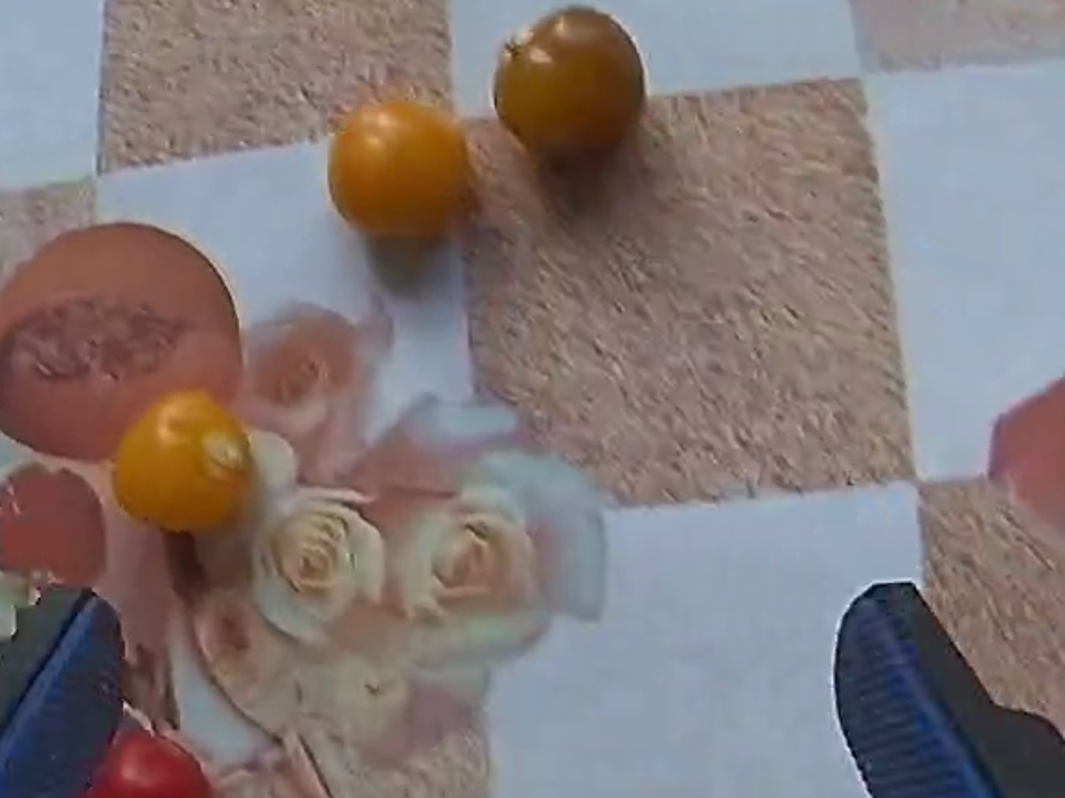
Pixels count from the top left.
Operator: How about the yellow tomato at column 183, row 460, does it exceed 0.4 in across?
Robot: Yes
